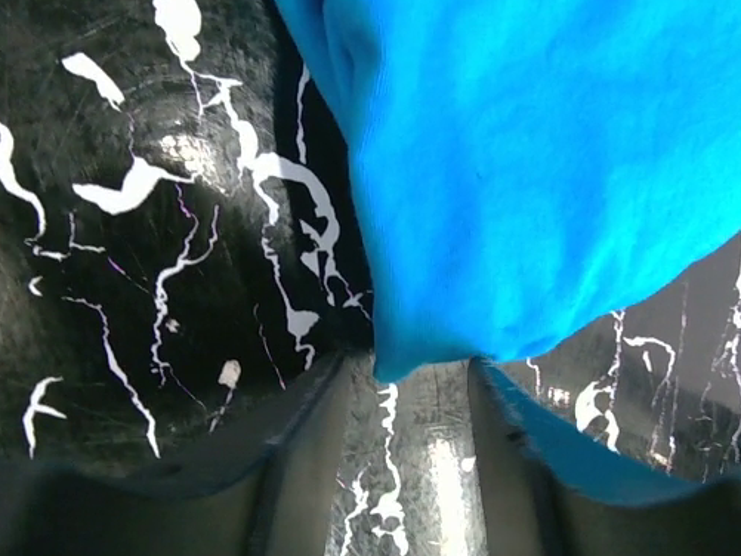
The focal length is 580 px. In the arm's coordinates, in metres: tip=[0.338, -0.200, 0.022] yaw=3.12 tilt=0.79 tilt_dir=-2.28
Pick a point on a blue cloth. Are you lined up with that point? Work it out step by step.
Blue cloth: at (568, 116)
Where the gripper would land if it went straight down: (379, 358)
Error right in the image ≈ 0.031 m
Error up in the image ≈ 0.064 m
Image right, in the arm's axes = (cos(yaw), sin(yaw)) = (cos(3.12), sin(3.12)) = (-1.000, 0.022)
Image up, in the arm's axes = (-sin(yaw), cos(yaw)) = (-0.022, -1.000)
Move = error right × image right + error up × image up = 0.031 × (-1.000, 0.022) + 0.064 × (-0.022, -1.000) = (-0.032, -0.063) m
New position = tip + move = (0.338, -0.200) + (-0.032, -0.063) = (0.306, -0.263) m
Length of the move = √((-0.032)² + (-0.063)²) = 0.071 m
Lined up (within 0.02 m)? 0.071 ≥ 0.02, so no
